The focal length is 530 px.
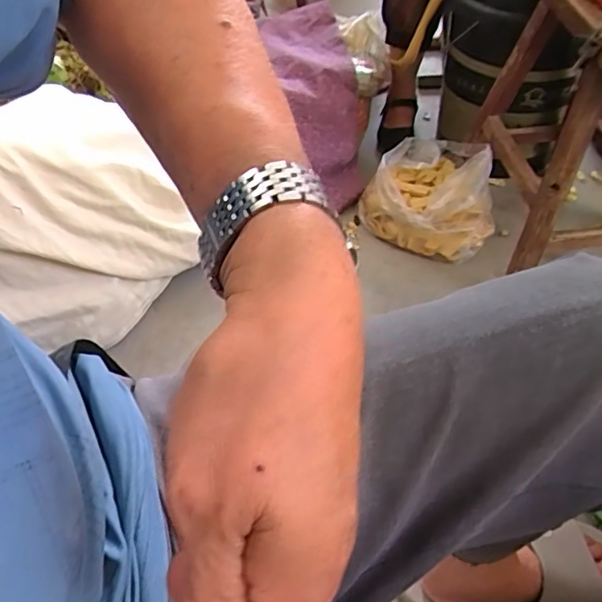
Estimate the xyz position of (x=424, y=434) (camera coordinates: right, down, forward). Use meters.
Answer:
(0.070, 0.075, 0.301)

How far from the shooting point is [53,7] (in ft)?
0.688

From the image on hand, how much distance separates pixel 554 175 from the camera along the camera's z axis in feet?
2.655

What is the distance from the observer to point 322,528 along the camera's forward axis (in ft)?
0.491

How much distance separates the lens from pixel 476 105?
3.685 feet

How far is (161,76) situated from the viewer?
0.671 ft

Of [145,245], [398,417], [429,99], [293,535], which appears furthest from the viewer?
[429,99]

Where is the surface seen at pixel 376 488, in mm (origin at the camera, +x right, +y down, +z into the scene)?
(43, 108, 306)

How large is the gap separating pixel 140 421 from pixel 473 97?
1.039m

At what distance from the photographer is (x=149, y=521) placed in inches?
10.42

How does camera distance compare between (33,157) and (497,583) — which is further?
(33,157)

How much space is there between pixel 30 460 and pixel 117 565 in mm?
77

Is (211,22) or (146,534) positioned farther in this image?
(146,534)

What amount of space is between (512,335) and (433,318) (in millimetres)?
47

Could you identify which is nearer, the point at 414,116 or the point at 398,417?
the point at 398,417

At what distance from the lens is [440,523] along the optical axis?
0.314 meters

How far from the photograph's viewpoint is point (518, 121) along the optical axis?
3.567 feet

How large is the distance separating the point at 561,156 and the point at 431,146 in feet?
1.151

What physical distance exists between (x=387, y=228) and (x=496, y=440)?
31.13 inches

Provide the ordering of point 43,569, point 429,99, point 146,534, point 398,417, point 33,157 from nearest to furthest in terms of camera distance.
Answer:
point 43,569 < point 146,534 < point 398,417 < point 33,157 < point 429,99

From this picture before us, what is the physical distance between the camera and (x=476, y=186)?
103.2 cm

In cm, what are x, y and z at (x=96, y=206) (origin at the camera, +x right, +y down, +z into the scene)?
(-30.6, -14.2, 80.1)
